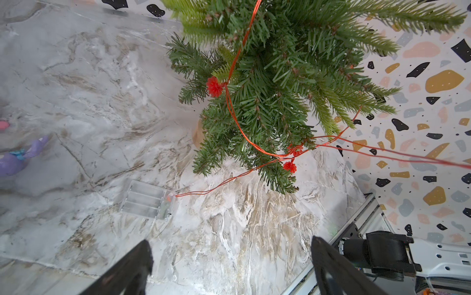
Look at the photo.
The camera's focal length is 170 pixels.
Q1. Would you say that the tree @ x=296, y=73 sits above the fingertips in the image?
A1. Yes.

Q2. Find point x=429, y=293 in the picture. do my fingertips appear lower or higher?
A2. In the picture, the fingertips appear higher than point x=429, y=293.

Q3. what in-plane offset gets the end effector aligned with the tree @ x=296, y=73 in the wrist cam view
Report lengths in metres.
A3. Go 0.055 m to the right and 0.081 m up.

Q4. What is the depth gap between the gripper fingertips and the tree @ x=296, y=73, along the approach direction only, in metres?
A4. Estimated 0.093 m.

